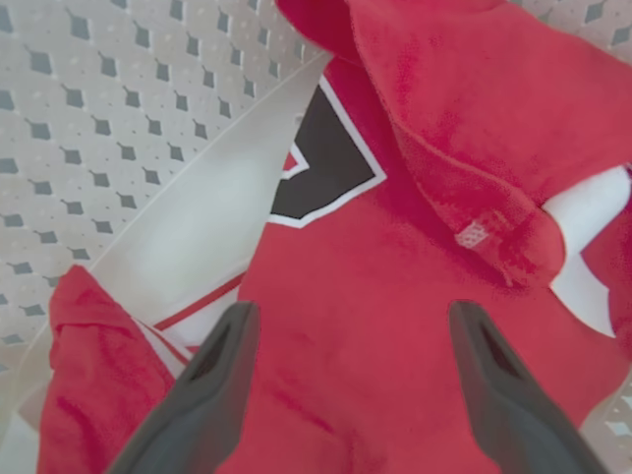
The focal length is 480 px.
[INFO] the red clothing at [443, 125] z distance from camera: 4.8 inches.
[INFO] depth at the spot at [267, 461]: 5.4 inches.
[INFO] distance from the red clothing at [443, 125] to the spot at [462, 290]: 1.8 inches.
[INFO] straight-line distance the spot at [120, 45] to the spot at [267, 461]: 4.7 inches.
